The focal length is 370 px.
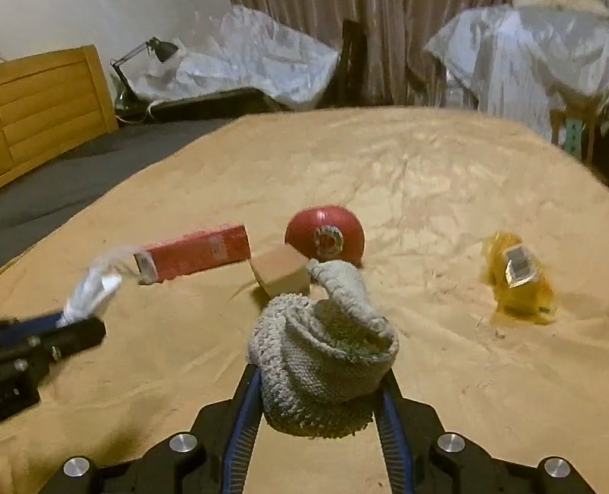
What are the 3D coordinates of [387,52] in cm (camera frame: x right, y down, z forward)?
(54.1, -131.8, 216.0)

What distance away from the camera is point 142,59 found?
5.806ft

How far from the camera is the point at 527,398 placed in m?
0.20

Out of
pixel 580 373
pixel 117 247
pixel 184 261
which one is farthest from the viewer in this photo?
pixel 117 247

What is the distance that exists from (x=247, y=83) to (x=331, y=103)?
52.7cm

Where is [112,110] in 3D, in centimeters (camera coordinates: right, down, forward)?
(-105.4, -76.8, 171.2)

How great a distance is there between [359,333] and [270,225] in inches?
15.37

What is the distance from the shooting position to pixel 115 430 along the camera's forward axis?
20.9cm

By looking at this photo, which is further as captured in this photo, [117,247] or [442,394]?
[117,247]

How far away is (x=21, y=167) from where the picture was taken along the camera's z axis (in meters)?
1.22

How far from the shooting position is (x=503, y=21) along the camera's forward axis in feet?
4.96

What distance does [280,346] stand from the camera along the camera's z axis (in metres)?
0.11

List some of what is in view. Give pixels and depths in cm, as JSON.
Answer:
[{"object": "balled grey knit sock", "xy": [321, 357], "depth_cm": 9.8}]

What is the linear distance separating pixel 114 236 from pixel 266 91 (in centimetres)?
153.2

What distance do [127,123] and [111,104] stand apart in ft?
0.52

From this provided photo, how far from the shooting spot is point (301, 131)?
1016mm

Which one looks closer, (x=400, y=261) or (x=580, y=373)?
(x=580, y=373)

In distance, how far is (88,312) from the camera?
0.16 metres
